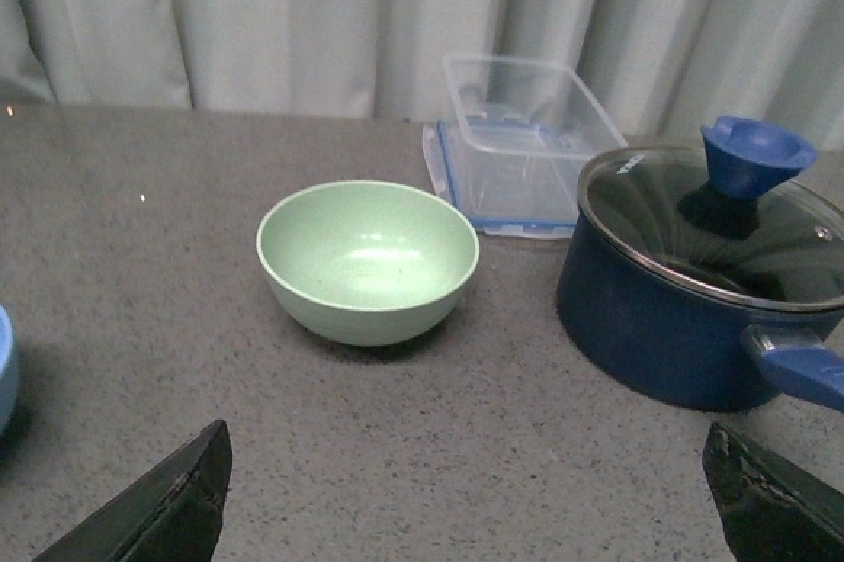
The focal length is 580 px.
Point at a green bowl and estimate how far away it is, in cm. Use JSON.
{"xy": [366, 260], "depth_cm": 41.2}
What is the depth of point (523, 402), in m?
0.339
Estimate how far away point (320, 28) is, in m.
0.565
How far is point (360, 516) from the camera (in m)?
0.275
